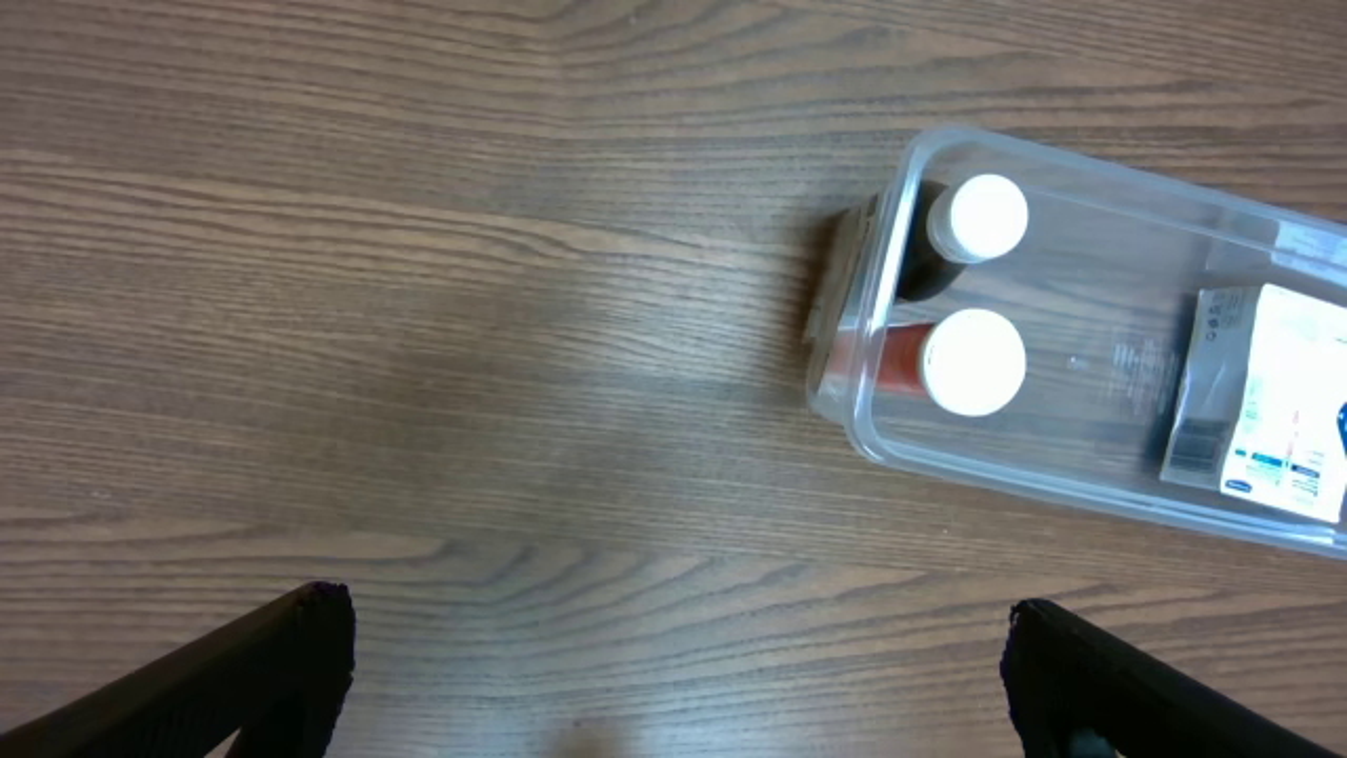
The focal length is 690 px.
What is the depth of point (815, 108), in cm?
34.9
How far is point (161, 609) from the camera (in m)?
0.322
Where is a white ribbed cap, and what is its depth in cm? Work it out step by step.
Position in the image: (979, 213)
Endpoints: (935, 242), (1023, 197)
Size in pixels = √((1023 - 935)² + (242 - 197)²) = 99 px
True size ≈ 3.4 cm
Depth = focal length × true size / size in pixels = 690 × 3.4 / 99 = 23.7 cm
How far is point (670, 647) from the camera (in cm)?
35.4
